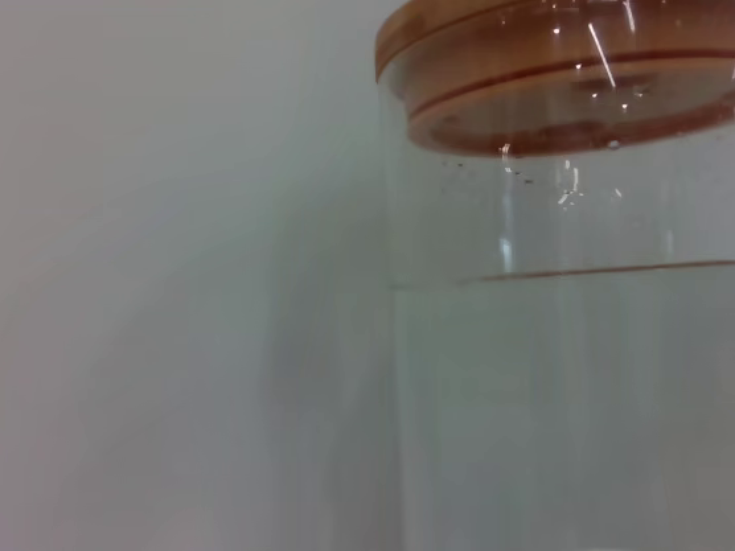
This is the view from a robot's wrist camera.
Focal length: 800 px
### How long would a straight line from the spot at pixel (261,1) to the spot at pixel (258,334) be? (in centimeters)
about 15.6 cm

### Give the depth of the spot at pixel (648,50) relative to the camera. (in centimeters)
about 22.8 cm

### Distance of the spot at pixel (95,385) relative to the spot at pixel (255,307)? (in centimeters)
about 7.6 cm

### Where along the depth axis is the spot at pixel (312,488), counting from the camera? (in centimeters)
about 36.7 cm

